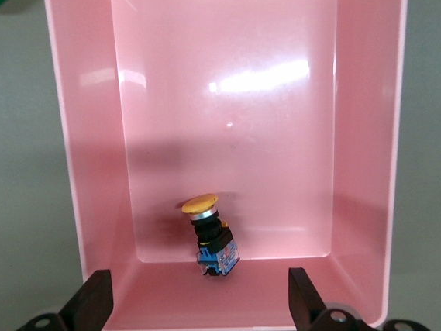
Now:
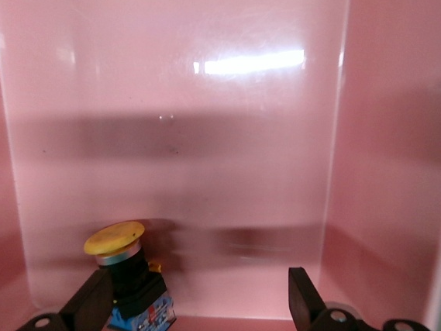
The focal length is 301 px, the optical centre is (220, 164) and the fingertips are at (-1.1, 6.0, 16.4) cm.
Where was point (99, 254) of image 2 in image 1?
[192, 213]
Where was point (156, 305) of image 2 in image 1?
[228, 247]
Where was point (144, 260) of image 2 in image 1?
[218, 218]
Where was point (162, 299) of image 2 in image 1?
[231, 244]
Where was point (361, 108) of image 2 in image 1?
[348, 110]
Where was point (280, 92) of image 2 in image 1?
[296, 100]
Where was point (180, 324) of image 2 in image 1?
[241, 263]
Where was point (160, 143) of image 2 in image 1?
[224, 143]
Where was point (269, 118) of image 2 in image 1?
[291, 119]
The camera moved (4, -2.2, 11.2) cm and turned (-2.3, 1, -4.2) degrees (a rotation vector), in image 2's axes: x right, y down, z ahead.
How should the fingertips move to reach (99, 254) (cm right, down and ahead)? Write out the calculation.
In image 1: (192, 213)
Lens distortion: small
With the camera's turn undone = (192, 213) rotated by (2.3, -1, 4.2) degrees = (184, 198)
Shift in x = 184 - 99 = 85 px
Pixels from centre = 184 - 220 = -36 px
Depth = (focal length · move right - pixels from centre · move ahead) / shift = (301 · 4 - (-36) · 11.2) / 85 = (1204 - (-403.2)) / 85 = 1607.2 / 85 = 18.9 cm
Right of the camera = (x - centre x) · depth / focal length = (99 - 220) · 18.9 / 301 = -7.6 cm
Down from the camera = (y - centre y) · depth / focal length = (254 - 164) · 18.9 / 301 = 5.7 cm
From the fingertips = (right, down, depth) - fingertips = (-7.6, 5.7, 18.9) - (-1.1, 6.0, 16.4) = (-6.5, -0.3, 2.5) cm
Between the fingers? no
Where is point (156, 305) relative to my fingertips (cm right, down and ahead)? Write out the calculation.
In image 1: (228, 247)
Lens distortion: small
With the camera's turn undone = (228, 247) rotated by (2.3, -1, 4.2) degrees = (217, 234)
Shift in y = 234 - 305 = -71 px
Pixels from centre = 234 - 164 = 70 px
Depth = (focal length · move down - pixels from centre · move ahead) / shift = (301 · (-2.2) - 70 · 11.2) / (-71) = (-662.2 - 784) / (-71) = -1446.2 / (-71) = 20.4 cm
Right of the camera = (x - centre x) · depth / focal length = (156 - 220) · 20.4 / 301 = -4.3 cm
Down from the camera = (y - centre y) · depth / focal length = (305 - 164) · 20.4 / 301 = 9.6 cm
From the fingertips = (right, down, depth) - fingertips = (-4.3, 9.6, 20.4) - (-1.1, 6.0, 16.4) = (-3.2, 3.6, 4.0) cm
Between the fingers? no
